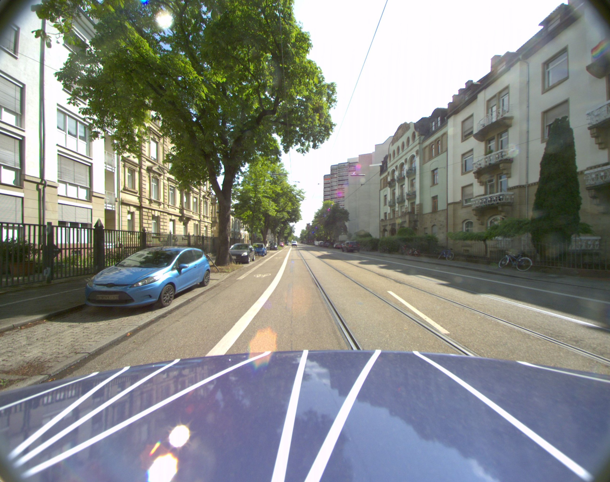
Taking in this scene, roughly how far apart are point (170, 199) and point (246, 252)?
15424mm

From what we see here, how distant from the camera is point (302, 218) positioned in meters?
55.2

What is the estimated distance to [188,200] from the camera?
93.0 ft

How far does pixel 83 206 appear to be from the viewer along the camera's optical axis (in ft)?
46.8

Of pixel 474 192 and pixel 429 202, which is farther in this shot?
pixel 429 202

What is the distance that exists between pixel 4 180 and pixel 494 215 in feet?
107

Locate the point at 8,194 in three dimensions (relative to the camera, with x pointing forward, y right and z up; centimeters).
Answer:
(1050, -1460, 240)

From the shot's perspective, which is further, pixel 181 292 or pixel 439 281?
pixel 439 281

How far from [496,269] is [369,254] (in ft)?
48.8

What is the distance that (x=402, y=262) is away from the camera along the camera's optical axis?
1703cm

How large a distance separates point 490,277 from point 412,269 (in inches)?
138

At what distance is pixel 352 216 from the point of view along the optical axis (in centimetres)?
7286

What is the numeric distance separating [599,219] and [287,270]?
18.2m

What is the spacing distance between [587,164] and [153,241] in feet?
87.2

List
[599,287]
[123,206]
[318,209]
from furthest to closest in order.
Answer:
[318,209] → [123,206] → [599,287]

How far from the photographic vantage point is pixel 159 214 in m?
22.0

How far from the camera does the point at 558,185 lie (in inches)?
400

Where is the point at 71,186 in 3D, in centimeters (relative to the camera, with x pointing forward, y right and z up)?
(1372, -1503, 366)

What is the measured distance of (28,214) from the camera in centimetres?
1131

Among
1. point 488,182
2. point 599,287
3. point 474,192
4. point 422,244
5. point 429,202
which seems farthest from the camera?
point 429,202

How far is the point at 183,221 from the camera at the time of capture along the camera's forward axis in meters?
27.2

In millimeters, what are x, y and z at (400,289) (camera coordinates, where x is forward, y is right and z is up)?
(7409, 3254, -1583)

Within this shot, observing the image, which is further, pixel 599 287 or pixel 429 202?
pixel 429 202
